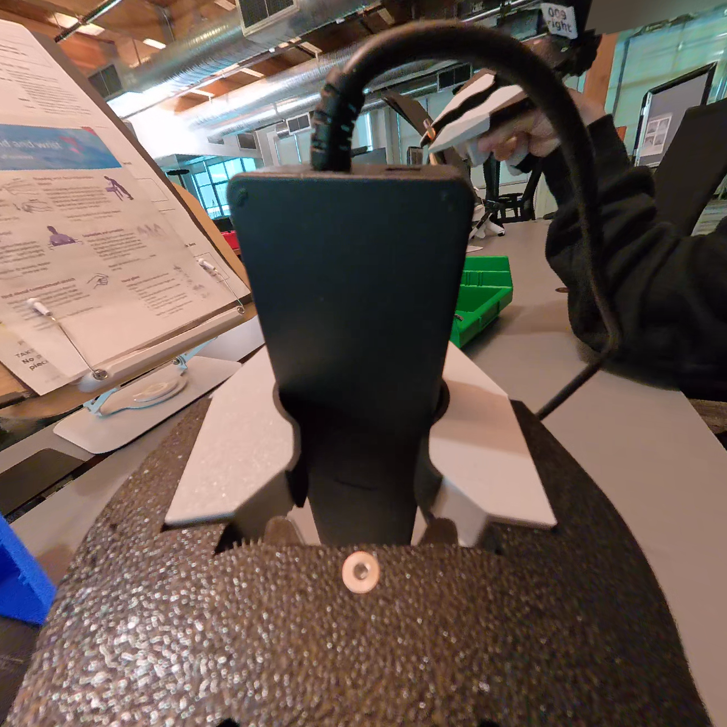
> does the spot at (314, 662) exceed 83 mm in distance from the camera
No
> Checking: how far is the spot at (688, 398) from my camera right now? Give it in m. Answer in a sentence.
Relative to the camera, the spot at (688, 398) sits at a depth of 0.33 m.
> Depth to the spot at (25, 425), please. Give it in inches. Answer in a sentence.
The distance from the camera to the spot at (25, 425) is 21 in.
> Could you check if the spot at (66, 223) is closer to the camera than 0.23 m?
No
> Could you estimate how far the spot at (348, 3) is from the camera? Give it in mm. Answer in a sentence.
The distance between the lens and the spot at (348, 3) is 2904 mm.
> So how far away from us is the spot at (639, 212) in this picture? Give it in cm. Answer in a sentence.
The spot at (639, 212) is at a depth of 33 cm.
